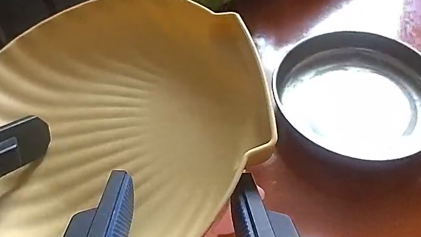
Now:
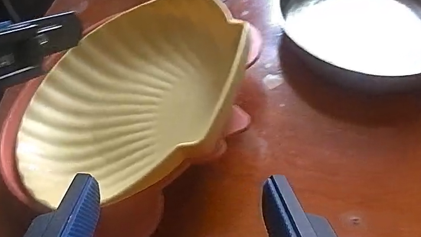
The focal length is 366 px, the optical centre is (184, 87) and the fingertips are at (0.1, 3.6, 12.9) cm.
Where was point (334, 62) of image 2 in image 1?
[324, 145]
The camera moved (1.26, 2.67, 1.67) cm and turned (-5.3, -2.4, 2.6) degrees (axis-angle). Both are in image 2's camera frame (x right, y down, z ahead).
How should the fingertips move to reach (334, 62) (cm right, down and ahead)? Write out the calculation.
In image 1: (324, 145)
Lens distortion: too large to triangulate
Depth by eye ≈ 19.1 cm
Right of the camera ≈ 8.3 cm
Down from the camera ≈ -1.4 cm
From the fingertips = (right, down, depth) − fingertips = (8.3, -1.4, 19.1) − (0.1, 3.6, 12.9) = (8.2, -5.0, 6.2) cm
Would closing now pinch that exact spot? no
